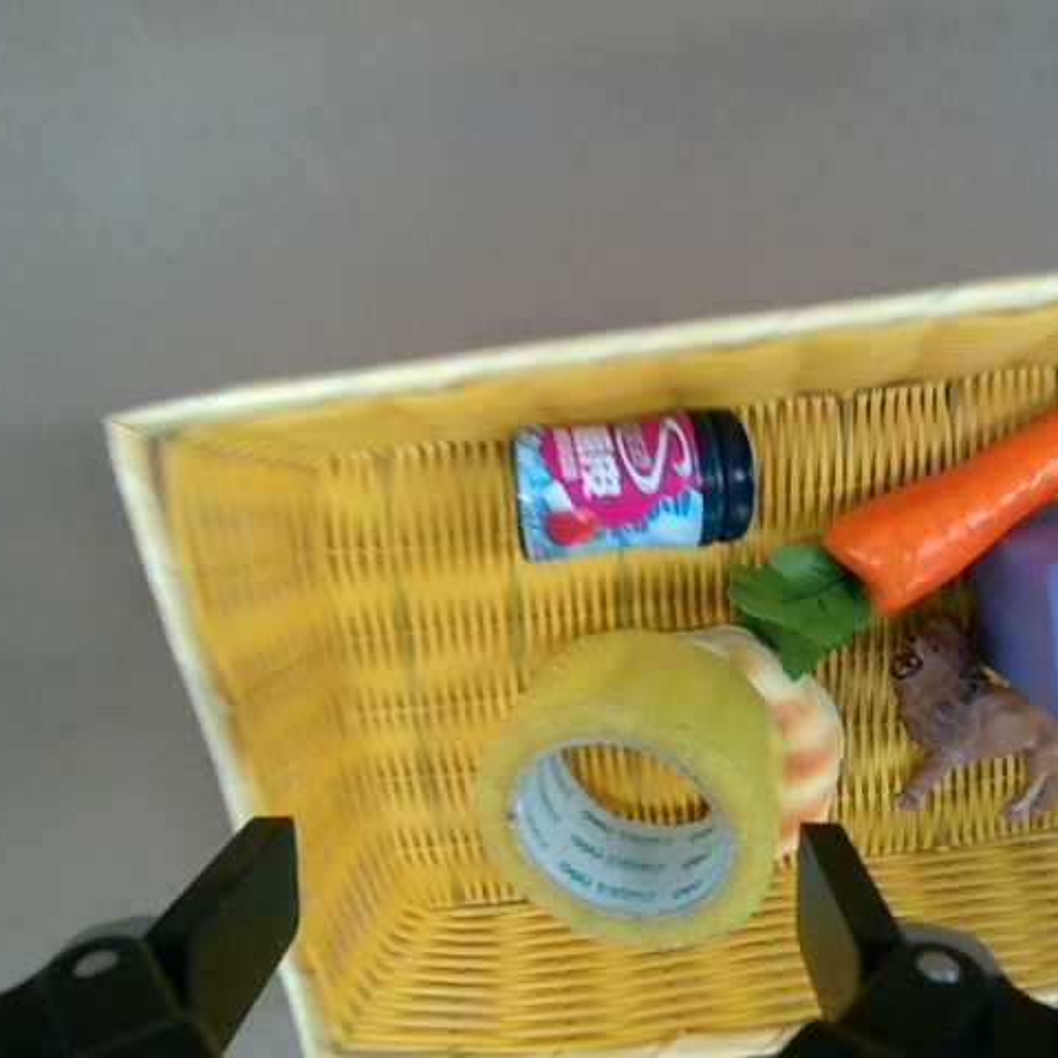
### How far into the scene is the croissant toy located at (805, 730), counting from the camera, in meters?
0.330 m.

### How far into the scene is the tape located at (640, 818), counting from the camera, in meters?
0.380 m.

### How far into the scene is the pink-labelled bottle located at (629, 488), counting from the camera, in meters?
0.282 m.

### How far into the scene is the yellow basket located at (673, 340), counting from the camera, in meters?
0.253 m.

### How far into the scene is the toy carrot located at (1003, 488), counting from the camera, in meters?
0.309 m.

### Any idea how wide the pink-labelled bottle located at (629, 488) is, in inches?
1.7 in.

